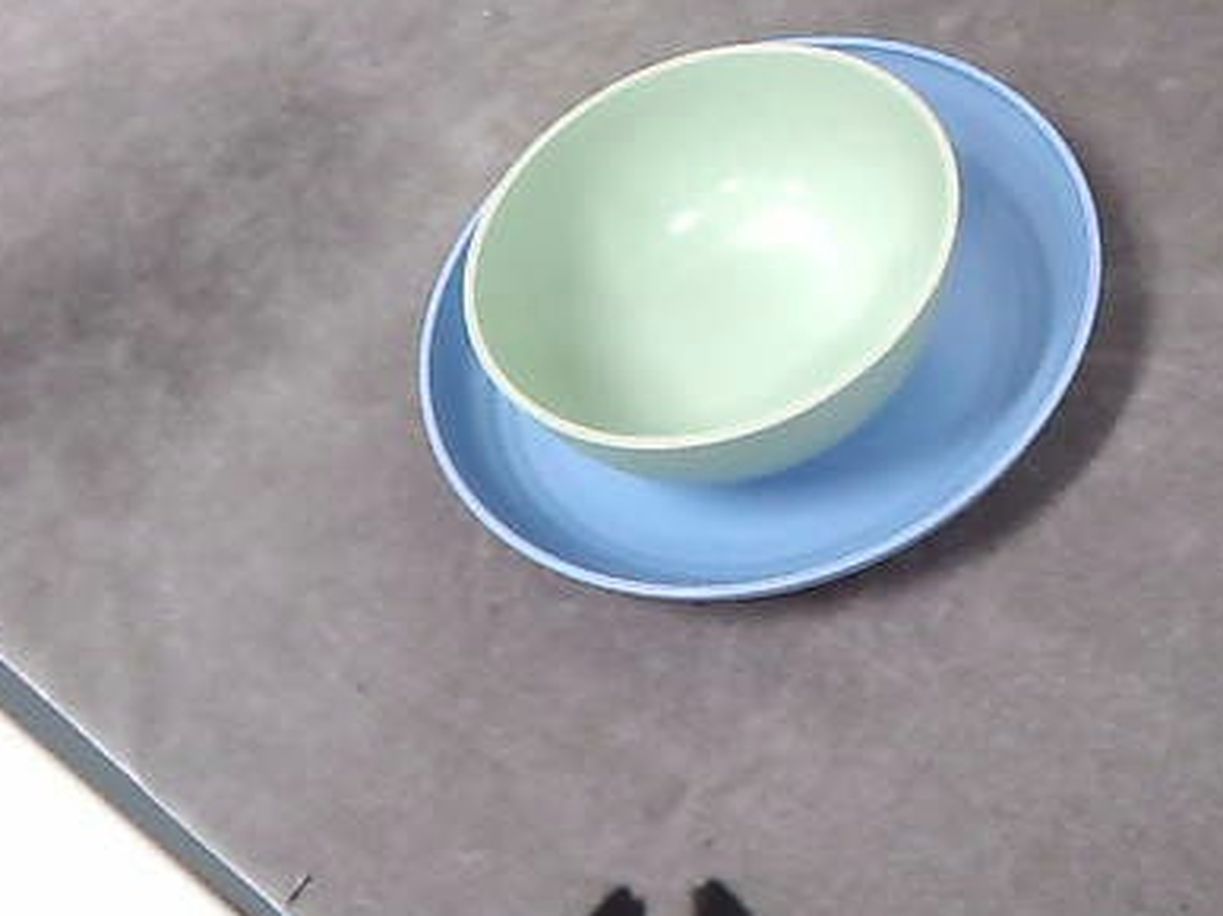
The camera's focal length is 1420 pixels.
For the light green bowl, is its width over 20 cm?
nope
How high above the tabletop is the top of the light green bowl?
6.1 cm
